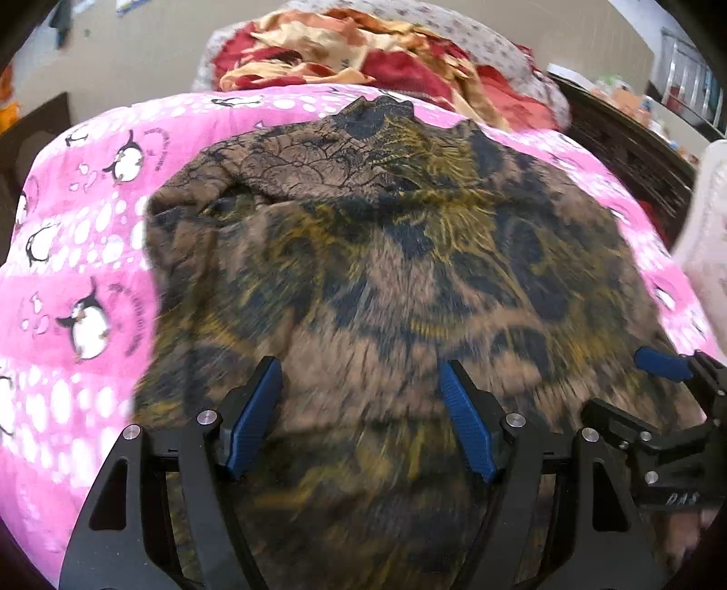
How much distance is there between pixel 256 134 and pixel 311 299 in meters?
0.13

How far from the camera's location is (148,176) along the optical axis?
0.15 m

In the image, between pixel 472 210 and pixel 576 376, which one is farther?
pixel 472 210

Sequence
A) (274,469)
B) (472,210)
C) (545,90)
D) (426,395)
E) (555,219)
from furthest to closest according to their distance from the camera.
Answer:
(545,90), (555,219), (472,210), (426,395), (274,469)

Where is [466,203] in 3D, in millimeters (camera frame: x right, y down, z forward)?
(71, -62, 168)

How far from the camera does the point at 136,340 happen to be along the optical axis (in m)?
0.12

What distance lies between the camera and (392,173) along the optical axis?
171 millimetres

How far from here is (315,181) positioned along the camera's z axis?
174 mm

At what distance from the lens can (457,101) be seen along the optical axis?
563 millimetres

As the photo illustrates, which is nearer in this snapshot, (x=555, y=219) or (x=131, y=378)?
(x=131, y=378)

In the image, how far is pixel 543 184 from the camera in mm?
208

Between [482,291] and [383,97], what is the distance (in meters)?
0.17

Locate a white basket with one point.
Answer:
[709, 226]

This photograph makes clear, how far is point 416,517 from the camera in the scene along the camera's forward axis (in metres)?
0.08

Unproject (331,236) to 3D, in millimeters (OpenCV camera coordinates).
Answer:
(-14, -31, 142)

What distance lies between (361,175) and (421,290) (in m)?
0.09

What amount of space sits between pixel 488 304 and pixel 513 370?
0.04 metres

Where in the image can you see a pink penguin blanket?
[82, 218]

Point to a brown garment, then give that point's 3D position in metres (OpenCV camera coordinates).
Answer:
[386, 272], at (0.014, -0.012, 0.142)

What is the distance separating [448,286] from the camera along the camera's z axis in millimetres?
143
